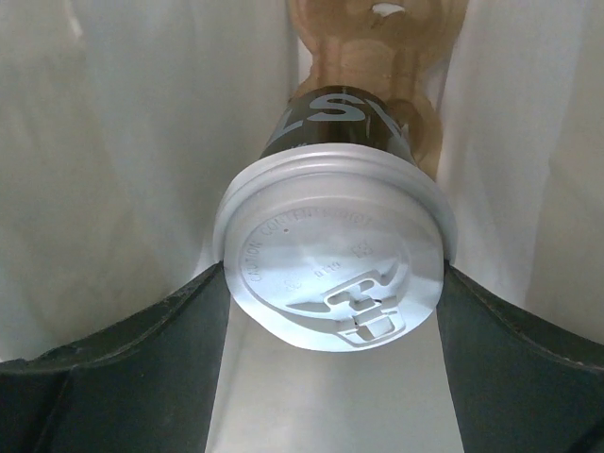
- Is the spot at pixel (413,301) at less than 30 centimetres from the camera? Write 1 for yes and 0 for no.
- 1
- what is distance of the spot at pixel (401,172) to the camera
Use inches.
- 4.9 inches
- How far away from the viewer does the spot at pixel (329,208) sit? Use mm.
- 122 millimetres
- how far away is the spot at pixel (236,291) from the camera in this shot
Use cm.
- 14.9 centimetres
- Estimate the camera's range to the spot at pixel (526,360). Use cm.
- 7.4 centimetres
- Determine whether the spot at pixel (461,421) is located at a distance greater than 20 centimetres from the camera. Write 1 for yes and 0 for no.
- 0
